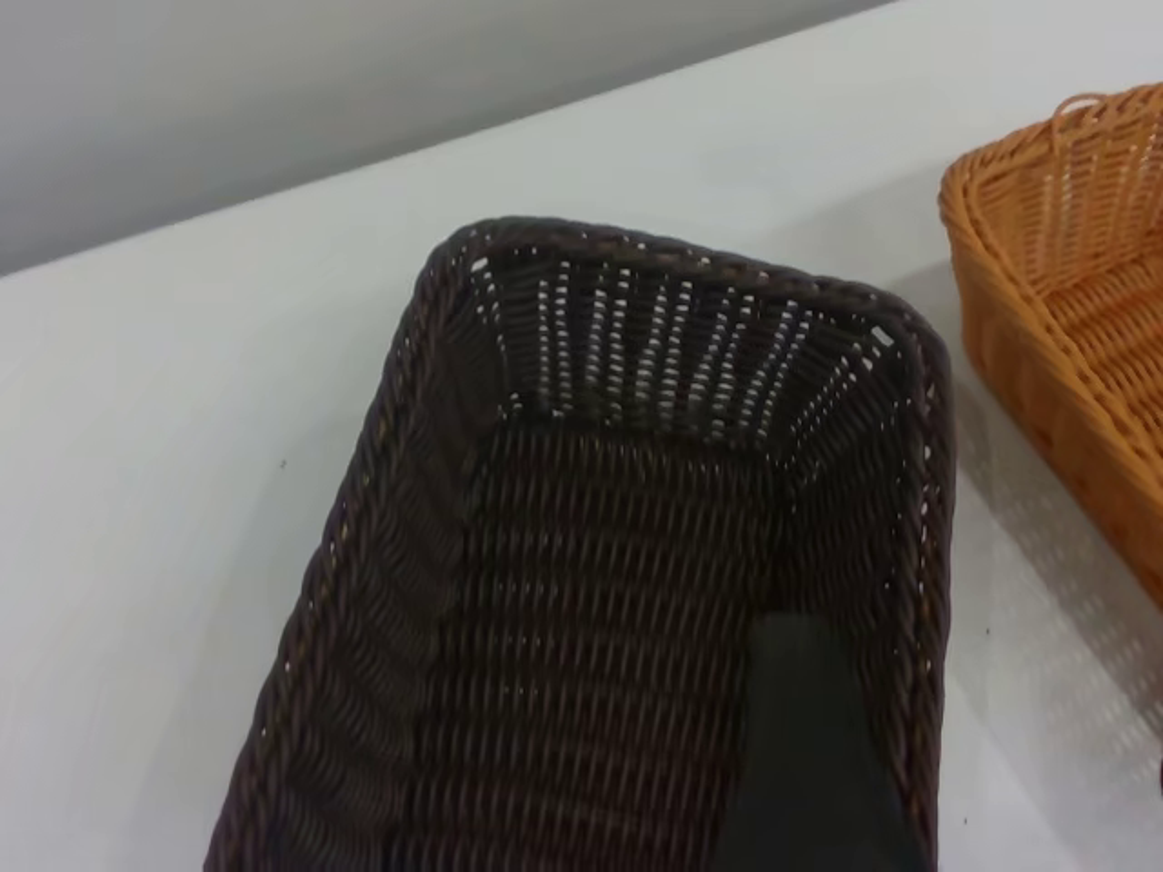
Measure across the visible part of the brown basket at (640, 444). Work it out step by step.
Real size ≈ 21.0 cm
Opposite edges: (323, 542), (947, 568)
Size in pixels = √((947 - 323)² + (568 - 542)²) = 625 px
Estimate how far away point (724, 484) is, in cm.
49.3
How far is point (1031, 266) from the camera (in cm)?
55.5
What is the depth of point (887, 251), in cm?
58.8
